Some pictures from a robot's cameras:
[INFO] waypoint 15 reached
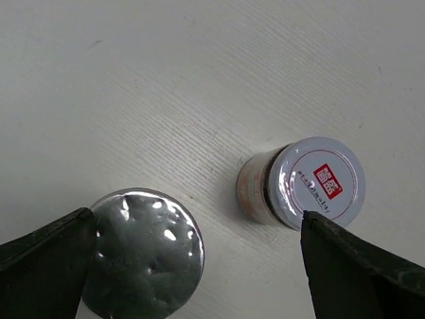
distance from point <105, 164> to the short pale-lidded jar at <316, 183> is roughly 16.3 cm
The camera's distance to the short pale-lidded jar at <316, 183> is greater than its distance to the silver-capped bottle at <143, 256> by 7.2 cm.
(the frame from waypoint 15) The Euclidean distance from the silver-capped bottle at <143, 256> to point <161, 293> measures 1.8 cm.
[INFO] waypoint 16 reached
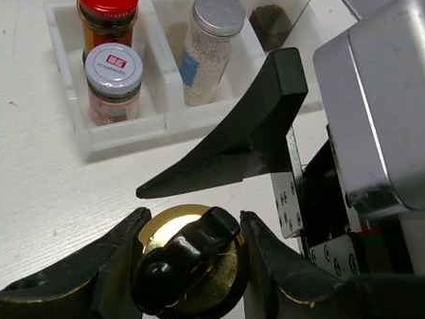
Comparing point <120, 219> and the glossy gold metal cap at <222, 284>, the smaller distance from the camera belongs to the glossy gold metal cap at <222, 284>.
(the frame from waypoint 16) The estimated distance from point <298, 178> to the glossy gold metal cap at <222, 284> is 7.9 cm.
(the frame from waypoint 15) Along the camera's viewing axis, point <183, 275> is 15.6 cm out.
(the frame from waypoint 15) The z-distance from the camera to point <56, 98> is 29.2 cm.
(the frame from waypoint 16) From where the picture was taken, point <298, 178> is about 17.6 cm away.
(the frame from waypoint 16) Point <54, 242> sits 40.8 cm from the camera.
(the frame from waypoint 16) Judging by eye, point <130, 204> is 44.7 cm from the camera.
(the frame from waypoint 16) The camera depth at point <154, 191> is 21.0 cm.
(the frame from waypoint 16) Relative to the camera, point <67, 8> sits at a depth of 45.3 cm.
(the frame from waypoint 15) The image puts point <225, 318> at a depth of 29.8 cm.
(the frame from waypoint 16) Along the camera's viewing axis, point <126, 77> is 40.6 cm out.
